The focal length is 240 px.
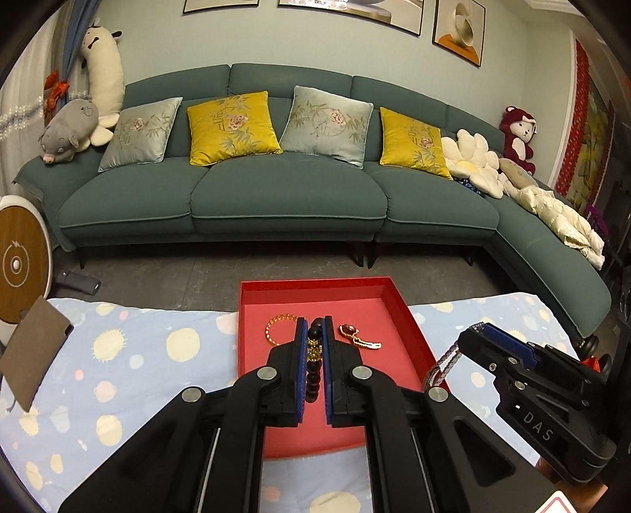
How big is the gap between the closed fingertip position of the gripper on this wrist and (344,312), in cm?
26.2

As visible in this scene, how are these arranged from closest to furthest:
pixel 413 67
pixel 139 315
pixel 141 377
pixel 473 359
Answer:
pixel 473 359, pixel 141 377, pixel 139 315, pixel 413 67

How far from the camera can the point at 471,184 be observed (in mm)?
1108

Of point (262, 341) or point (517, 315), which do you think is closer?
point (262, 341)

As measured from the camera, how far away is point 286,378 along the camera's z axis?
7.9 cm

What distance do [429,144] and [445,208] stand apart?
18.22 inches

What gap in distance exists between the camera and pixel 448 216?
0.916 meters

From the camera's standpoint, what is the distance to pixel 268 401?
69mm

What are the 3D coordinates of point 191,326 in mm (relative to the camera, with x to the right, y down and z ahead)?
(-185, 90, 319)

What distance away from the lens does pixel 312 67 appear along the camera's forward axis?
3.602ft

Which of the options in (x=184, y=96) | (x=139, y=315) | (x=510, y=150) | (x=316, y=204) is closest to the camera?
(x=139, y=315)

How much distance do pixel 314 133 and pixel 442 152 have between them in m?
0.735

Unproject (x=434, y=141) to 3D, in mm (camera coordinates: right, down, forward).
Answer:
(656, -691, 1132)

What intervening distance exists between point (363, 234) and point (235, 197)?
506 mm

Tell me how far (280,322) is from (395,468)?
322mm

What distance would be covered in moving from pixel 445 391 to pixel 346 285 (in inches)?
12.64

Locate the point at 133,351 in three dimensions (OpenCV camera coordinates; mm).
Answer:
(-262, 124, 262)

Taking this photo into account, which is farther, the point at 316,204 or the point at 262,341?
the point at 316,204

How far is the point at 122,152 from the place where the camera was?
0.800 m

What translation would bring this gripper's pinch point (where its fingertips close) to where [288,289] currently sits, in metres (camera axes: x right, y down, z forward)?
(-0.043, 0.002, 0.234)

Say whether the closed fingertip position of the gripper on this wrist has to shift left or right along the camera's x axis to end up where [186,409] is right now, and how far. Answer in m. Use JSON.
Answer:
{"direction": "left", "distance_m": 0.039}

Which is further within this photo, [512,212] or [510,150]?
[510,150]

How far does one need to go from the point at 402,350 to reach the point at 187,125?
1295 millimetres

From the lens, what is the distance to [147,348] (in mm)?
273

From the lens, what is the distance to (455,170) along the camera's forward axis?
1.129 meters

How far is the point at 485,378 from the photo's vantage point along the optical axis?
0.974 feet

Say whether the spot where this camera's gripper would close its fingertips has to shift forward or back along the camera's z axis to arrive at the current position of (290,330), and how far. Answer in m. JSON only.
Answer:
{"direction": "forward", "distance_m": 0.212}
